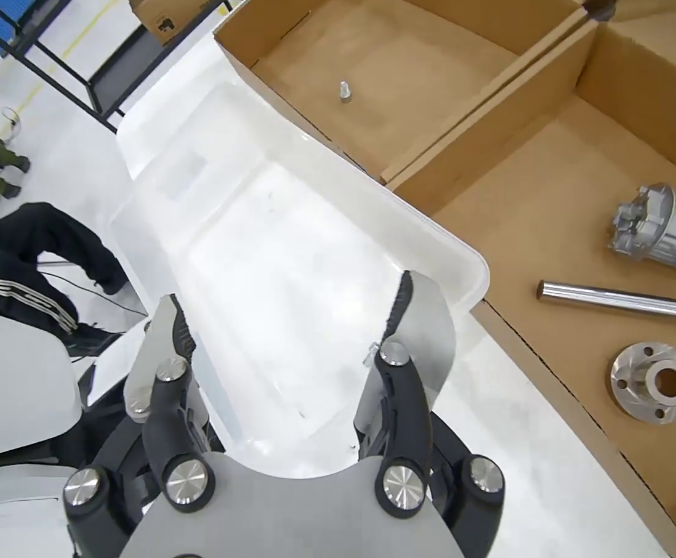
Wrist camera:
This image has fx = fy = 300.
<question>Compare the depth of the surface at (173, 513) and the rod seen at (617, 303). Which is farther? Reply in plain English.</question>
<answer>In this photo, of the surface at (173, 513) and the rod seen at (617, 303), the more distant one is the rod seen at (617, 303).</answer>
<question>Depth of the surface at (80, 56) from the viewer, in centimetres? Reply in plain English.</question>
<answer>The surface at (80, 56) has a depth from the camera of 201.3 centimetres.</answer>
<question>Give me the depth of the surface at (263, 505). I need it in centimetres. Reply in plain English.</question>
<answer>The z-distance from the camera to the surface at (263, 505) is 5.4 centimetres.</answer>
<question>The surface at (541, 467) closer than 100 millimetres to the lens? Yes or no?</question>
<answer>no</answer>
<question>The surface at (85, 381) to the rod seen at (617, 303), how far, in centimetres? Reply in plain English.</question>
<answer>The real-world distance between the surface at (85, 381) and the rod seen at (617, 303) is approximately 115.5 centimetres.</answer>
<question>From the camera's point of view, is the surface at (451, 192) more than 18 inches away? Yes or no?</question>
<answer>no</answer>
